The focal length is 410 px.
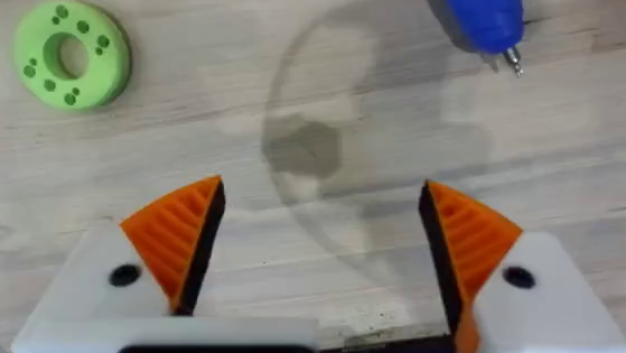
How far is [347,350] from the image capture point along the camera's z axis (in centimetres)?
40.7

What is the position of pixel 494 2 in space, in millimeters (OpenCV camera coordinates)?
(129, -124, 290)

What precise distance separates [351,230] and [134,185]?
0.205 metres

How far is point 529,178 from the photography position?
366mm

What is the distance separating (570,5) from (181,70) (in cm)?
32.6

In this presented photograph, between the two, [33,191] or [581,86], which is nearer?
[581,86]

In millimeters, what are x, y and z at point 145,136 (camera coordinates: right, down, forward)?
(-151, -36, 367)

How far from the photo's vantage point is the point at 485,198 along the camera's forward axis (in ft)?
1.220

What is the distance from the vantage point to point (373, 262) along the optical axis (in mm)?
391

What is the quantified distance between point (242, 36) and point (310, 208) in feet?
0.536

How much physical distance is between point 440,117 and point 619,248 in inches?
8.22

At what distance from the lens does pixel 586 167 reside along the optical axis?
0.362 m

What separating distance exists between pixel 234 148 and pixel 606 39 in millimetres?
325

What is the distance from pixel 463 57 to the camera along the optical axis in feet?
1.122

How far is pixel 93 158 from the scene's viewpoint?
374 millimetres

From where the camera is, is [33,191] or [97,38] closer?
[97,38]

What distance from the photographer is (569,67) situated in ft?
1.120

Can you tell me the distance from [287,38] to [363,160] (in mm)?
124

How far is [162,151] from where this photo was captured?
0.370m

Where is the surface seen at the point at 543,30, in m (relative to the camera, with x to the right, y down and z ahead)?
(0.189, -0.120, 0.335)
